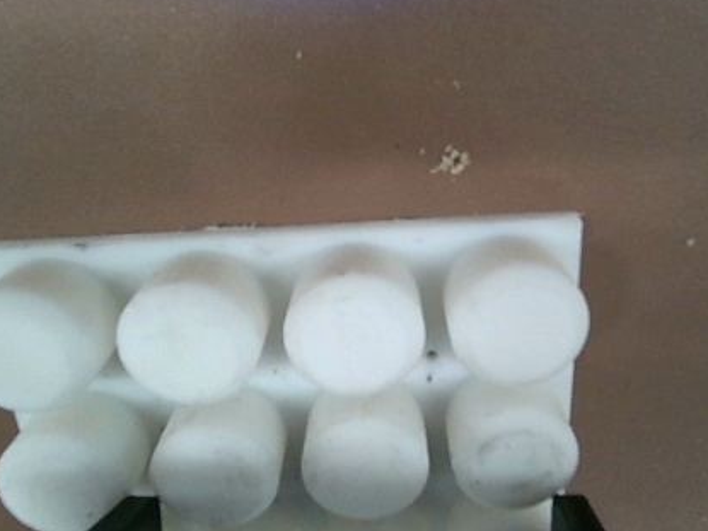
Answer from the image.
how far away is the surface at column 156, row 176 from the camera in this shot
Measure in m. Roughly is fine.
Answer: Around 0.14 m.
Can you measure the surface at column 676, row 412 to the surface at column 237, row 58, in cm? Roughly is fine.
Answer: approx 13 cm
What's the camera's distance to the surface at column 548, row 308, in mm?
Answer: Close to 124 mm.
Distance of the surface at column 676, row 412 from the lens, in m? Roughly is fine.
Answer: The depth is 0.16 m.
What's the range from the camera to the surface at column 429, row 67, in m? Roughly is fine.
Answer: I'd estimate 0.13 m.
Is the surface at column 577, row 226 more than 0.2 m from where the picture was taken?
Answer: No.
